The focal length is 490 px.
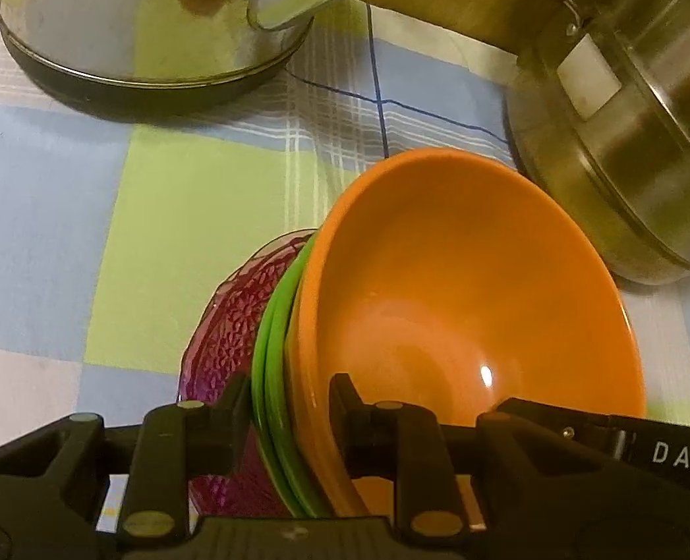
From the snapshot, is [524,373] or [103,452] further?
[524,373]

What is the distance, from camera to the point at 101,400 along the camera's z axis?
20.6 centimetres

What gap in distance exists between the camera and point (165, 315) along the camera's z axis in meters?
0.235

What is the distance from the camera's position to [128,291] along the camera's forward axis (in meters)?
0.231

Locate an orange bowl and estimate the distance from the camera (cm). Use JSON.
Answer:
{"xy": [464, 308], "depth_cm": 21.6}

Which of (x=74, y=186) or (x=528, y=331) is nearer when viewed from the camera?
(x=528, y=331)

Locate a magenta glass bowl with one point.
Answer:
(234, 321)

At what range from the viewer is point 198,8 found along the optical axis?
0.206 metres

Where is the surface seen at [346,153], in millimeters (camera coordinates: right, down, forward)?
(2, -85, 323)

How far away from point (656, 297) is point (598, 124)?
21.2cm

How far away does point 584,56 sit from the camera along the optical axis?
28.3 cm

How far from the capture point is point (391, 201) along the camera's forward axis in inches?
6.79

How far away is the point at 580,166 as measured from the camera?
31.6 centimetres

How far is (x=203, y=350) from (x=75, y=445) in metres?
0.116

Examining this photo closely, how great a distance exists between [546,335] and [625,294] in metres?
0.245

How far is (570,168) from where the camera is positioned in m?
0.326

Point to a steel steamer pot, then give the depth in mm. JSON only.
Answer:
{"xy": [687, 109], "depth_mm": 233}

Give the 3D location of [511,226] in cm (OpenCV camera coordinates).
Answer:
(6.8, -2.1, 19.1)

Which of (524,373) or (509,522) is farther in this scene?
(524,373)

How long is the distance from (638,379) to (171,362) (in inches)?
8.27
